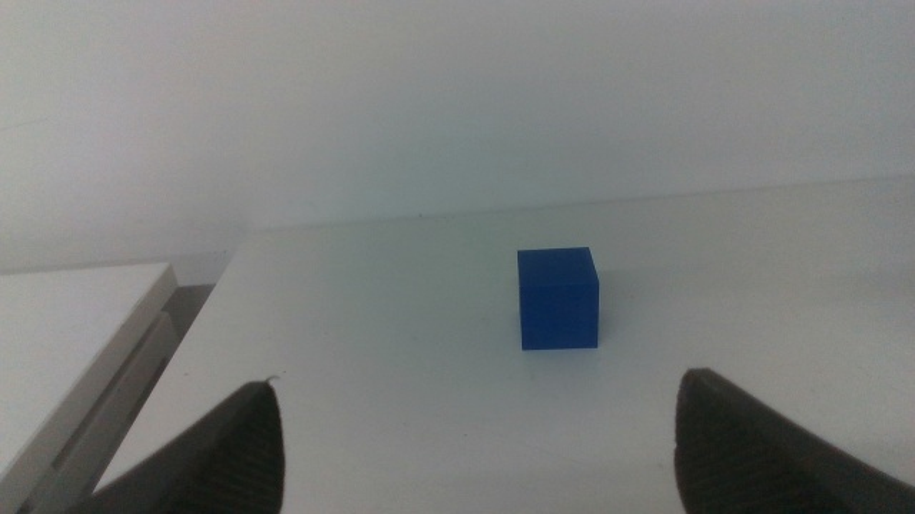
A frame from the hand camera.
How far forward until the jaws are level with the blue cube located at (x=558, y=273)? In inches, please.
11.0 in
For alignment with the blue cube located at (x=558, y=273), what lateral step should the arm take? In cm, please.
6.1 cm right
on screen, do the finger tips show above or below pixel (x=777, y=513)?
above
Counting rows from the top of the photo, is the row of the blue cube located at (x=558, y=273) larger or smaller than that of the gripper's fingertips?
smaller
